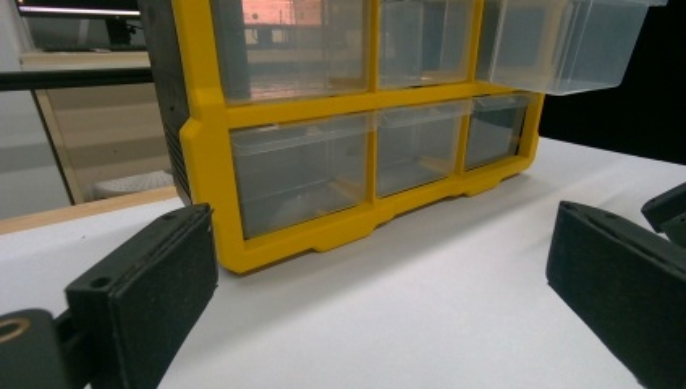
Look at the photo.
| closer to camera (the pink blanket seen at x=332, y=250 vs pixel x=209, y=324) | Pink blanket not found. |
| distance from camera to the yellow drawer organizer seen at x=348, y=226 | 11.4 in. |
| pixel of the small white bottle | Can't see any small white bottle. |
